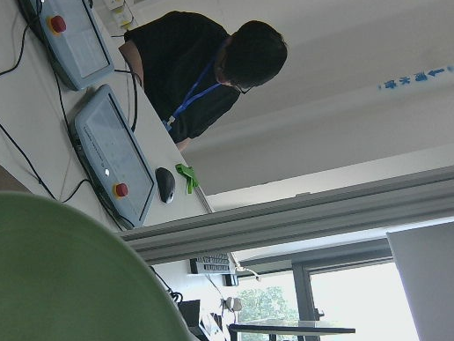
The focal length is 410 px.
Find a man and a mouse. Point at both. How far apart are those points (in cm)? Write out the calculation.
Man: at (194, 69), depth ≈ 144.9 cm
Mouse: at (164, 177), depth ≈ 118.9 cm
Gap in the image plane ≈ 41.5 cm
Depth gap = 144.9 − 118.9 = 26.0 cm
Distance = √(gap in the image plane² + depth gap²) = √(41.5² + 26.0²) = 49.0 cm
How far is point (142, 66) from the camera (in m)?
1.361
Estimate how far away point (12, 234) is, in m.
0.210
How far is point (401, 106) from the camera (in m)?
2.288
